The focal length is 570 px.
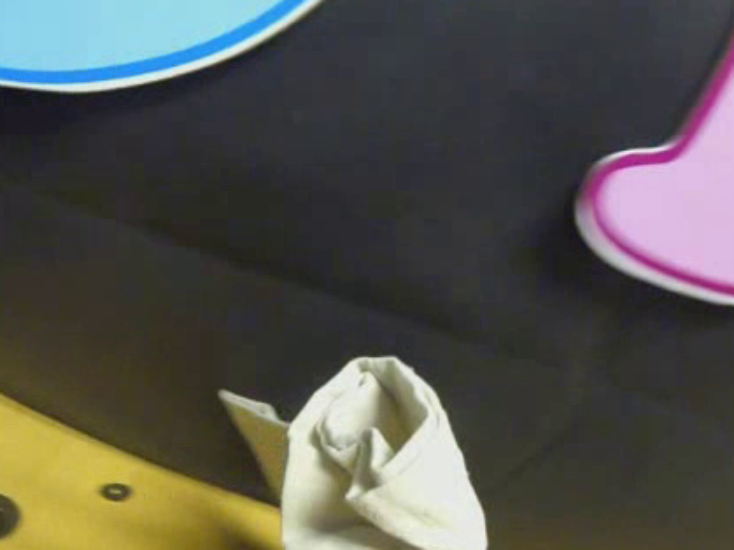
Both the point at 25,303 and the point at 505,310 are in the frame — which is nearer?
the point at 505,310

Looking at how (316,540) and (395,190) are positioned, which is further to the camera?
(395,190)

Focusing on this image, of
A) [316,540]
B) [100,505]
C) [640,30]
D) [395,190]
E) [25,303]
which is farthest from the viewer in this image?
[100,505]

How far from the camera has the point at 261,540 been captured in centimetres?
39.3

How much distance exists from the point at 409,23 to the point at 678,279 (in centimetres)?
15.8

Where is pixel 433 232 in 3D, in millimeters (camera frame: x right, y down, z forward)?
(27, -20, 226)

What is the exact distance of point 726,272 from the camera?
19.8 centimetres

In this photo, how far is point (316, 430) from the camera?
0.153 m

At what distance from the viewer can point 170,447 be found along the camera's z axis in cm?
37.4

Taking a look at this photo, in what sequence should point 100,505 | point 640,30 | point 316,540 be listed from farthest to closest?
1. point 100,505
2. point 640,30
3. point 316,540

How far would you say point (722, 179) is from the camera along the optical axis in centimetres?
18.2

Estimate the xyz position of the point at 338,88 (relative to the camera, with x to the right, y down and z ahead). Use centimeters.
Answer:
(-1.3, -8.2, 20.6)

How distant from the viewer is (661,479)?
26.3 cm

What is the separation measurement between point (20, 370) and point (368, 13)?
0.377 m

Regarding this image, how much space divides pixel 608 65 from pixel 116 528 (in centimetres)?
46.1

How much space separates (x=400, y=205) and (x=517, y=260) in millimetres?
54

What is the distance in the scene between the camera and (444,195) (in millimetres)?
217

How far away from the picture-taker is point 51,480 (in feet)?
1.291

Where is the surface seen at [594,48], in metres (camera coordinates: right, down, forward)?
(0.080, -0.098, 0.179)

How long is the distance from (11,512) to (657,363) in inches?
18.49

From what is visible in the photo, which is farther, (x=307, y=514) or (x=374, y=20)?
(x=374, y=20)

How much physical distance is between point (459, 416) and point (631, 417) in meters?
0.088

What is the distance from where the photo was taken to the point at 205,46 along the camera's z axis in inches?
8.02
